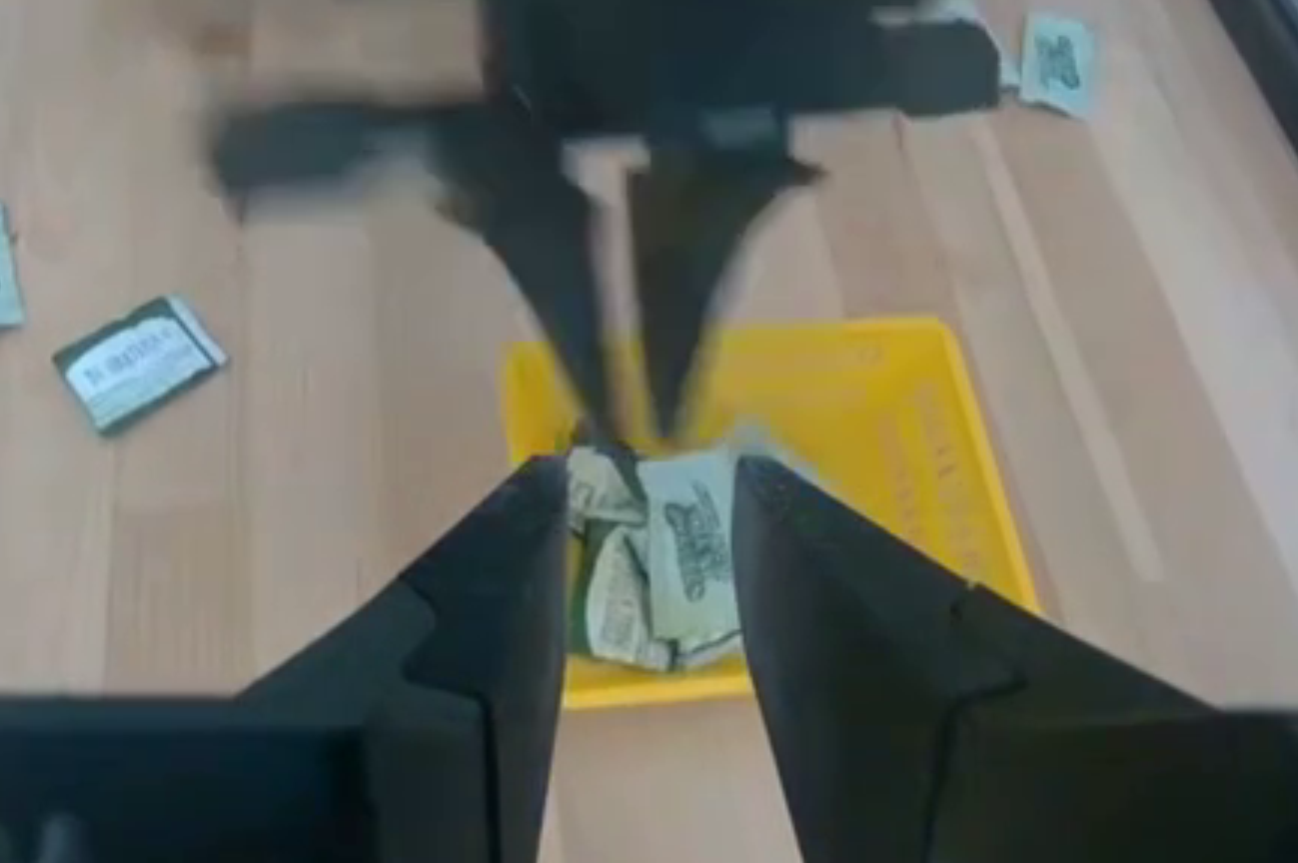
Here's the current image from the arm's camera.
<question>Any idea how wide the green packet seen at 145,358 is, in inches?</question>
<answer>approximately 2.0 in</answer>
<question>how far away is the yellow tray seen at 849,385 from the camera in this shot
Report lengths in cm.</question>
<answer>approximately 34.9 cm</answer>
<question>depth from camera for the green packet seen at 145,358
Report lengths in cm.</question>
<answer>approximately 35.9 cm</answer>
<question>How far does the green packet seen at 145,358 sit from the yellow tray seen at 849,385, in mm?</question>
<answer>approximately 259 mm</answer>
